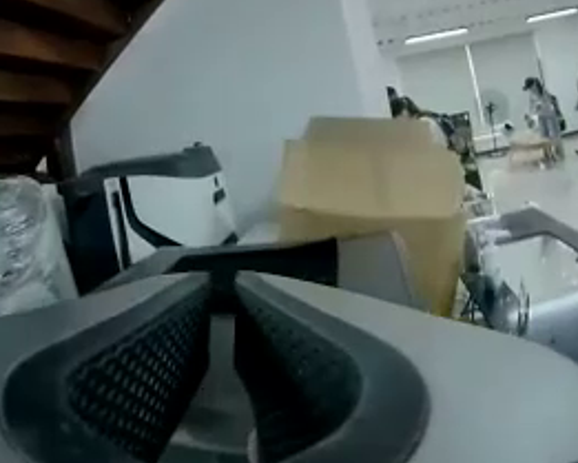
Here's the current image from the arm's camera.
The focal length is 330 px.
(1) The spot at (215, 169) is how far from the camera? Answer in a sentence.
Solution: The spot at (215, 169) appears at a camera distance of 1.45 m.
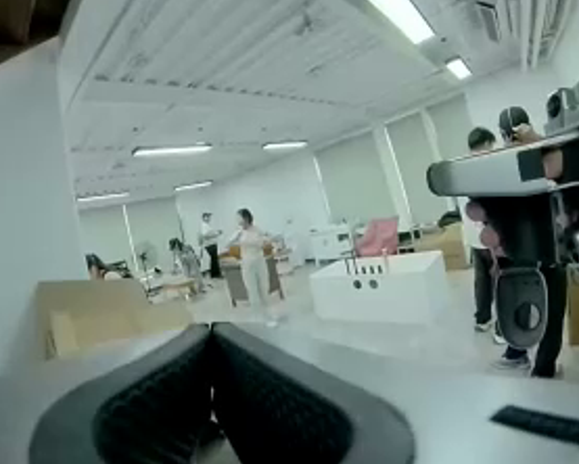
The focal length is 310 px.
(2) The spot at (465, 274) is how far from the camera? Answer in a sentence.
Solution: The spot at (465, 274) appears at a camera distance of 4.30 m.
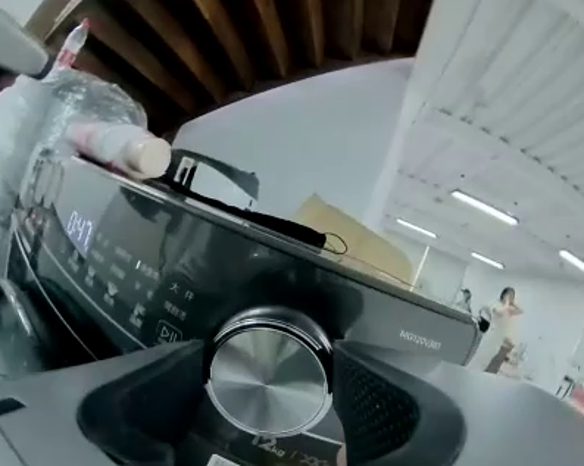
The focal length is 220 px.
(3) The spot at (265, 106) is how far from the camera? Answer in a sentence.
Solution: The spot at (265, 106) appears at a camera distance of 1.58 m.
